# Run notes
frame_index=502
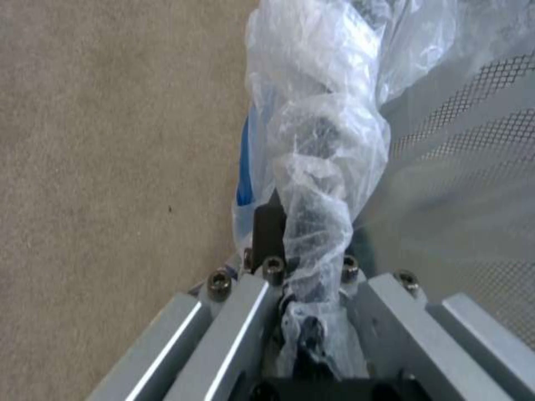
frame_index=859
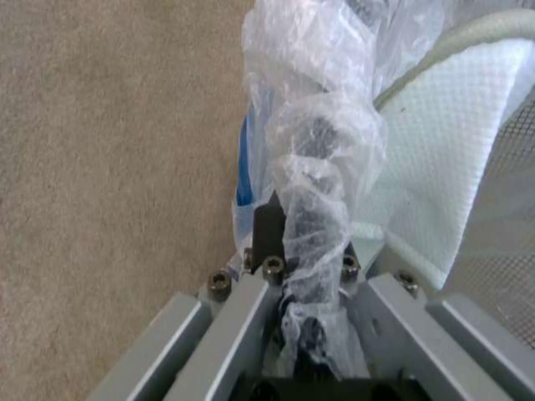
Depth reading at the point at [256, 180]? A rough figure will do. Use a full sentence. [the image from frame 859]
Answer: Looking through the camera, the point at [256, 180] is about 6 in away.
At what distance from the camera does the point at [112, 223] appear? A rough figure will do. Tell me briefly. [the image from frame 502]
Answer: The depth of the point at [112, 223] is 15 in.
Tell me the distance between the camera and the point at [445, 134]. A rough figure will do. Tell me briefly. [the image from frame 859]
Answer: The point at [445, 134] is at a depth of 6 in.
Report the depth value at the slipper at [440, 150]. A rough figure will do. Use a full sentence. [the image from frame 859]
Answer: Looking through the camera, the slipper at [440, 150] is about 6 in away.
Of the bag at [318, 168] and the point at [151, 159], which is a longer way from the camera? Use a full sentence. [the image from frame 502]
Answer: Of the bag at [318, 168] and the point at [151, 159], the one farther from the camera is the point at [151, 159].
